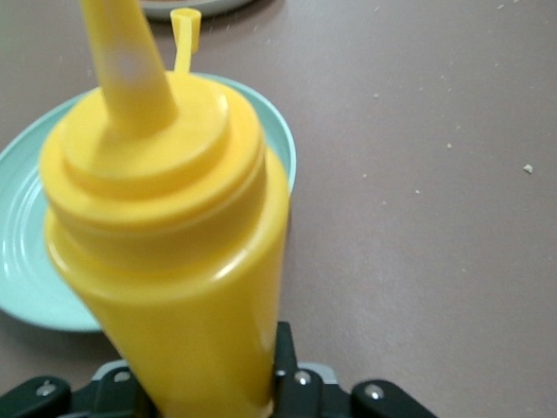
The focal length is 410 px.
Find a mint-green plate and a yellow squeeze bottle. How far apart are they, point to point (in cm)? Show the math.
Mint-green plate: at (13, 273), depth ≈ 22.6 cm
Yellow squeeze bottle: at (167, 186), depth ≈ 6.6 cm
Gap in the image plane ≈ 12.7 cm
Depth gap = 22.6 - 6.6 = 16.0 cm
Total distance = sqrt(gap in the image plane^2 + depth gap^2) = sqrt(12.7^2 + 16.0^2) = 20.4 cm
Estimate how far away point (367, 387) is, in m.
0.110
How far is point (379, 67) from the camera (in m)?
0.323
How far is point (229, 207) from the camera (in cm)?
7.0
